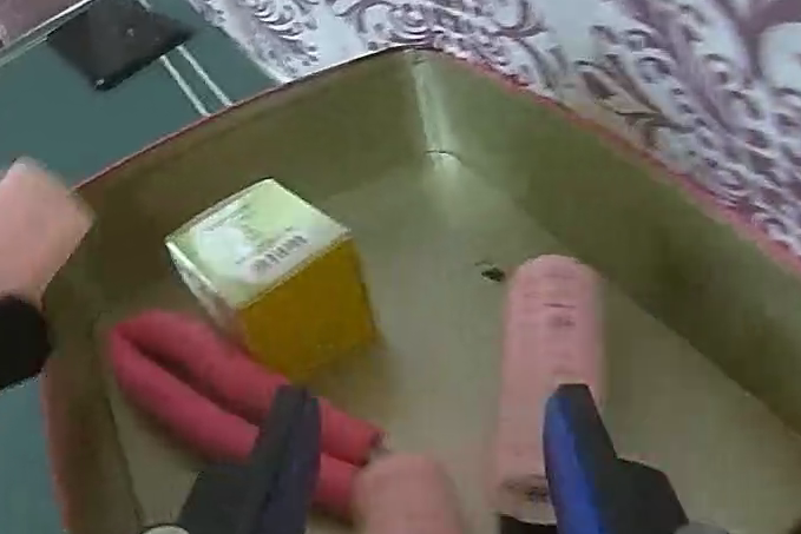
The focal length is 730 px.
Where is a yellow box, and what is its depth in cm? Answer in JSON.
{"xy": [276, 274], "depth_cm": 21.4}
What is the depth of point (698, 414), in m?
0.201
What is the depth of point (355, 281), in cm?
23.3
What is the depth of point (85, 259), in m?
0.266
